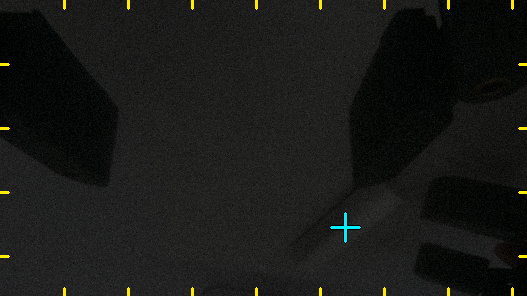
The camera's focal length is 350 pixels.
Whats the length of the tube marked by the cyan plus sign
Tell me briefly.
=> Best guess, 9.1 cm.
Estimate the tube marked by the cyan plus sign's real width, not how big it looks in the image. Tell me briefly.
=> I'd say 2.5 cm.
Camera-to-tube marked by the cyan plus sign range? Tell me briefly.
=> It's 22.7 cm away.
